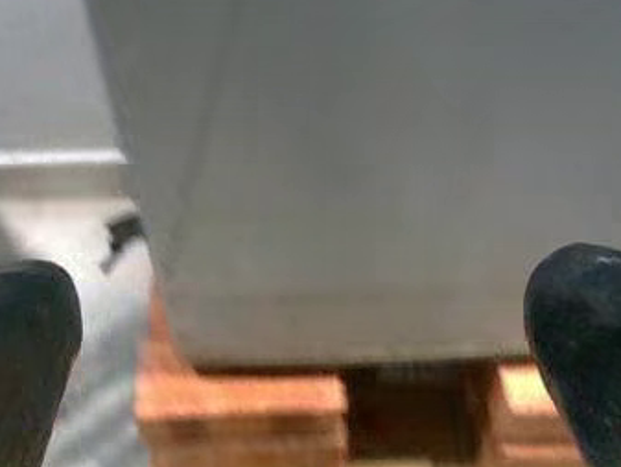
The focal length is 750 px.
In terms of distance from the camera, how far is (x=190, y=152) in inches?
21.54

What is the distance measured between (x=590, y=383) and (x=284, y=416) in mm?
681

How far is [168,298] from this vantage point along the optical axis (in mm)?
683

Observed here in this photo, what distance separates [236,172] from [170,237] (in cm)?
9.6

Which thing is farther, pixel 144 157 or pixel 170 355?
pixel 170 355

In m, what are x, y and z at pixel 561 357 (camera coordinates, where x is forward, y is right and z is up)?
(0.096, 0.031, -0.016)

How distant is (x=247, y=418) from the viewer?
74.9 cm

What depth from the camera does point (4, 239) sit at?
112.0cm

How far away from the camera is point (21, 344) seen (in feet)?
0.250

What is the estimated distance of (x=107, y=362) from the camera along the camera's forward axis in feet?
3.197

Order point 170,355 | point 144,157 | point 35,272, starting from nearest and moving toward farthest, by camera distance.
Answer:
point 35,272, point 144,157, point 170,355

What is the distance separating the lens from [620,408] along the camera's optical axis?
83mm

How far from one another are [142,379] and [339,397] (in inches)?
7.92

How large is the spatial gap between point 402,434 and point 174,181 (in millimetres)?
480

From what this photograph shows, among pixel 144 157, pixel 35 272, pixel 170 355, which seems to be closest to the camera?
pixel 35 272

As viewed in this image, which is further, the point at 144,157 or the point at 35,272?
the point at 144,157

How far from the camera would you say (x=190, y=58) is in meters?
0.487

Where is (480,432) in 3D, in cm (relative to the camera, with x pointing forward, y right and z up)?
(82.0, 18.3, -21.6)

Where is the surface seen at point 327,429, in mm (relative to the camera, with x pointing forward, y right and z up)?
(767, 16, -200)

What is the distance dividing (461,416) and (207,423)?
0.324 meters

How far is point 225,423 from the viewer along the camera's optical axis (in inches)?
29.85

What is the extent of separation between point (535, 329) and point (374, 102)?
1.392 feet
